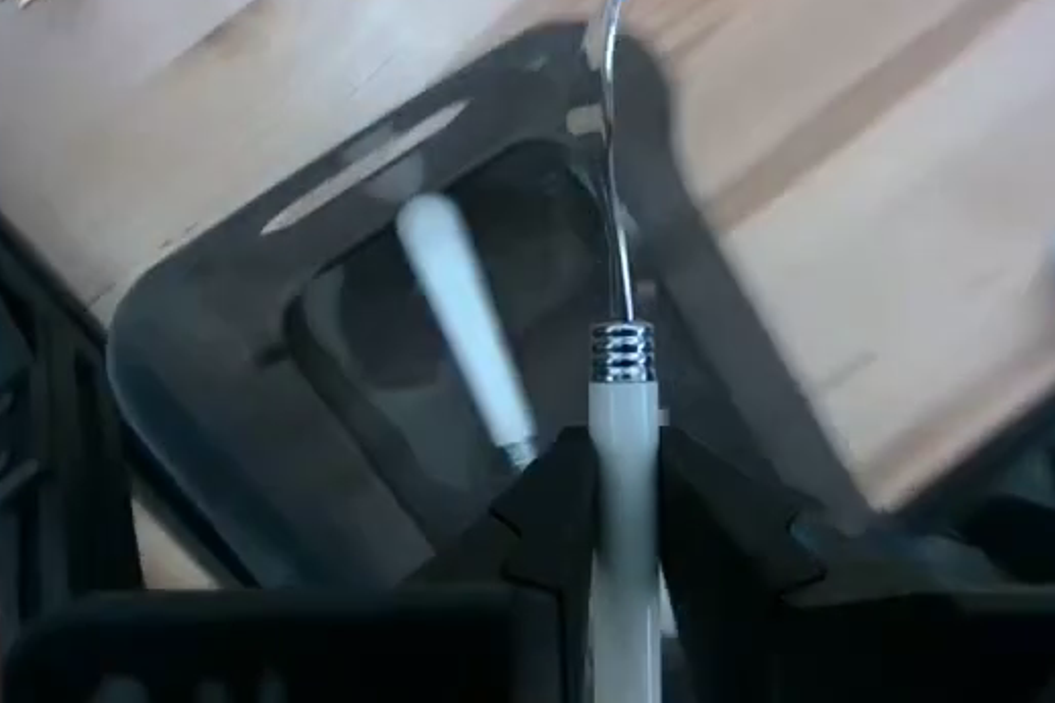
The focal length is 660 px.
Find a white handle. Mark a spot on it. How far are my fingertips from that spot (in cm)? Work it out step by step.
Where the fingertips would meet: pixel (623, 459), depth ≈ 11.0 cm
White handle: pixel (430, 227), depth ≈ 20.5 cm
Ahead = object depth - fingertip depth = 20.5 - 11.0 = 9.5 cm
Right of the fingertips ≈ -5.1 cm
Down from the fingertips ≈ -5.5 cm
Total distance = √(ahead² + right² + down²) = √(9.5² + (-5.1)² + (-5.5)²) = 12.1 cm
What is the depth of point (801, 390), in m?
0.245
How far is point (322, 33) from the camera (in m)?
0.209
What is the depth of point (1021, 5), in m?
0.232
